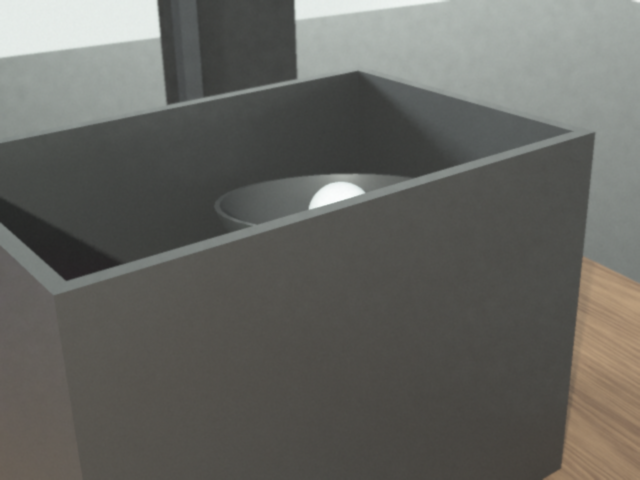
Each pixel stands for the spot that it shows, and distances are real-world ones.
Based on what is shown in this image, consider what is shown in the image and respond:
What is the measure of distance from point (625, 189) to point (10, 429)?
2546 millimetres

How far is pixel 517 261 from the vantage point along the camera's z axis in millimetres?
482

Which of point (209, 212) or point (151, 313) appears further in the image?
point (209, 212)

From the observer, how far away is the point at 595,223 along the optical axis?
251.4 cm

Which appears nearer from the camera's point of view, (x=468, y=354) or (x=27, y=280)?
(x=27, y=280)

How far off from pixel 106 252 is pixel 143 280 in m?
0.21

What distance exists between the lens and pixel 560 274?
0.51 meters

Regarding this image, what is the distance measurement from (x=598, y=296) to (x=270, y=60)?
212.0 cm

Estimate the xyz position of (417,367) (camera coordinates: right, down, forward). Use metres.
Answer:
(0.049, 0.064, 0.461)

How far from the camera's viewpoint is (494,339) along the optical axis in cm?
49.2

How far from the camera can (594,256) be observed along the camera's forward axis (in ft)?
7.61

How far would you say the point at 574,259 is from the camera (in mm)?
513

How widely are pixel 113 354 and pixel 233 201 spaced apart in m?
0.22

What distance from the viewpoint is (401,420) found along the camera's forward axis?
18.36 inches

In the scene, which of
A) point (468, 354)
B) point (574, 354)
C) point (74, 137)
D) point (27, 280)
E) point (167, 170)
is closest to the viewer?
point (27, 280)

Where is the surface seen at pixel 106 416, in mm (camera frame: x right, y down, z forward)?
(-83, 69, 357)

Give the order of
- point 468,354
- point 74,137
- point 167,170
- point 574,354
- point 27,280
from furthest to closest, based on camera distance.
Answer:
point 574,354 → point 167,170 → point 74,137 → point 468,354 → point 27,280

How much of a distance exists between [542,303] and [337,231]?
0.536ft

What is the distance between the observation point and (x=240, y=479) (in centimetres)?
41.1

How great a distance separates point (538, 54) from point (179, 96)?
2.34m

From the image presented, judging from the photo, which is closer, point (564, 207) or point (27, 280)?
point (27, 280)

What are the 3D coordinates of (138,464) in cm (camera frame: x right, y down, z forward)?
(-7.4, 9.1, 37.4)

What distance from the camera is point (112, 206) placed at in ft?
1.79
